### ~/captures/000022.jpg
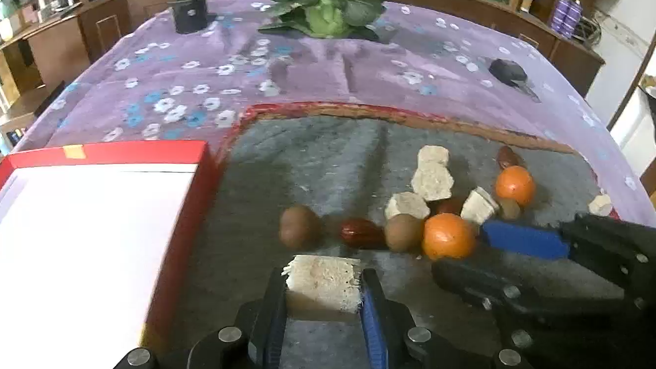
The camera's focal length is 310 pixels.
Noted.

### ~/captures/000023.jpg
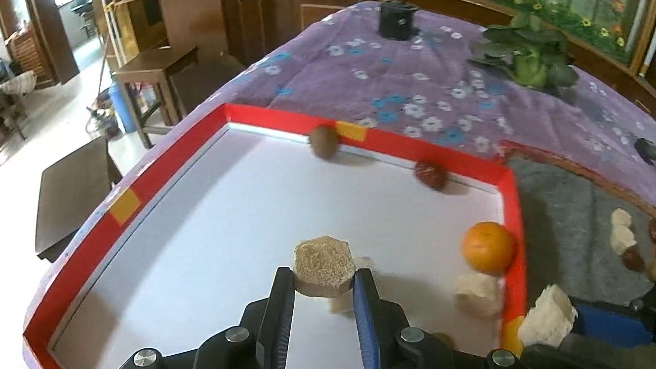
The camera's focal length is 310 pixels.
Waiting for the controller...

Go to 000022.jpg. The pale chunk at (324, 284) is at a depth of 11 centimeters.
